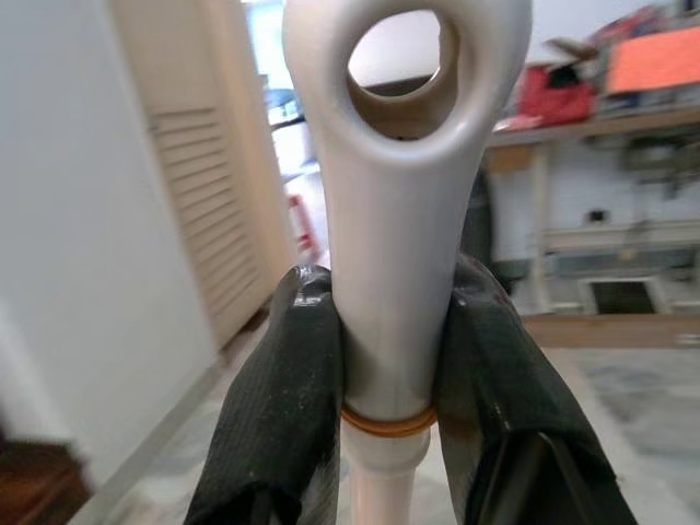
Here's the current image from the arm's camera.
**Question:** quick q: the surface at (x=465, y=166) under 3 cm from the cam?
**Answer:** No

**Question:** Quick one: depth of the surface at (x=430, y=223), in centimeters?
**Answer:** 6.5 cm

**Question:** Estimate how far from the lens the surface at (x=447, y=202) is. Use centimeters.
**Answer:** 6.5 cm

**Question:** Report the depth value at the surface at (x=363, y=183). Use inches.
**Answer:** 2.5 in

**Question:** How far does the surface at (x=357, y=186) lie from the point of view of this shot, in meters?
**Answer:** 0.063 m

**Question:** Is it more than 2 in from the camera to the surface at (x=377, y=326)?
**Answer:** Yes

